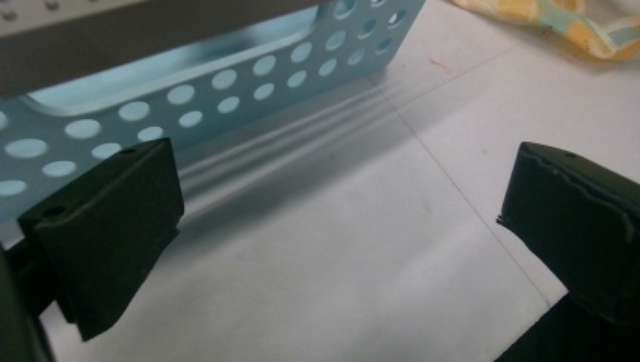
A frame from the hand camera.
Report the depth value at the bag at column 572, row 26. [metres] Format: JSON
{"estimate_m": 0.194}
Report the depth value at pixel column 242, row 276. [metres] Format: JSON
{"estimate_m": 0.123}
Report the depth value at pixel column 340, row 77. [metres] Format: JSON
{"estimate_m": 0.154}
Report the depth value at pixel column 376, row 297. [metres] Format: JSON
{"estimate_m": 0.126}
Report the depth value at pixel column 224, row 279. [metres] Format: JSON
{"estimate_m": 0.122}
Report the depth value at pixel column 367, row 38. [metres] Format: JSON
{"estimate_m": 0.135}
